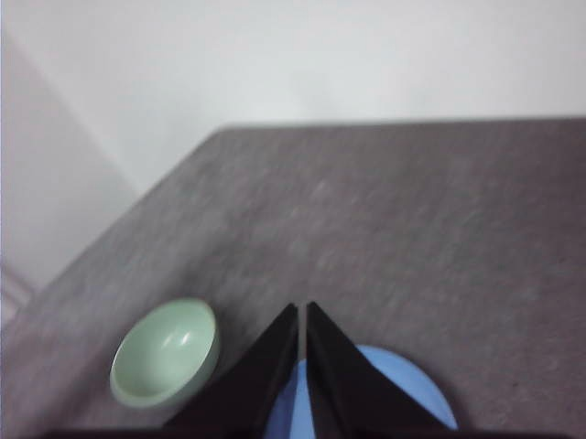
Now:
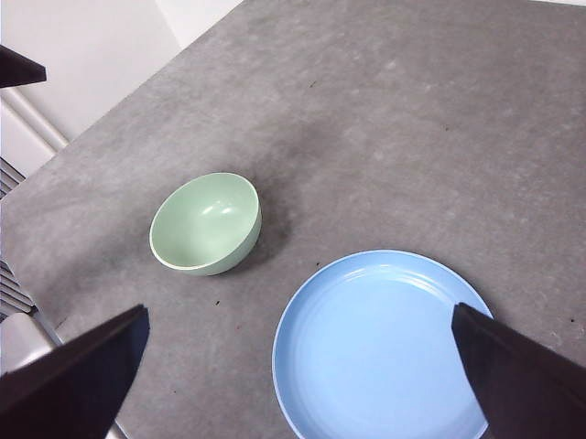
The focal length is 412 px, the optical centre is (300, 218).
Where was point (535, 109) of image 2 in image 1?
[443, 203]
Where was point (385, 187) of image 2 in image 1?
[332, 289]
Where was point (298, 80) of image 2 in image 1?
[244, 209]
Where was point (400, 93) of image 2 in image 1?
[332, 207]
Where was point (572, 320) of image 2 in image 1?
[515, 385]
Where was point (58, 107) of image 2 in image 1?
[18, 268]
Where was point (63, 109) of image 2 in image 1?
[24, 269]
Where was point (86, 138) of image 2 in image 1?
[46, 292]
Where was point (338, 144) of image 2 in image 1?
[285, 259]
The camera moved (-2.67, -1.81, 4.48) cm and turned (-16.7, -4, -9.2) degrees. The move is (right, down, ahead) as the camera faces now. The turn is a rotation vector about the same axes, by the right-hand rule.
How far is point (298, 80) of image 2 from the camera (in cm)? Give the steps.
Match in image 1: (244, 209)
Lens distortion: small
Without the rotation = (244, 209) rotated by (16.7, 4, 9.2) degrees = (283, 78)
Shift in x = 283 − 298 = -15 px
Pixels from centre = 283 − 300 = -17 px
Depth = (focal length × move right − pixels from centre × move ahead) / shift = (412 × (-2.67) − (-17) × 4.48) / (-15) = (-1100.04 − (-76.16)) / (-15) = -1023.88 / (-15) = 68.3 cm
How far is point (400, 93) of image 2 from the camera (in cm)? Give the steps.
Match in image 1: (332, 207)
Lens distortion: small
Without the rotation = (332, 207) rotated by (16.7, 4, 9.2) degrees = (375, 90)
Shift in x = 375 − 400 = -25 px
Pixels from centre = 375 − 300 = 75 px
Depth = (focal length × move right − pixels from centre × move ahead) / shift = (412 × (-2.67) − 75 × 4.48) / (-25) = (-1100.04 − 336) / (-25) = -1436.04 / (-25) = 57.4 cm
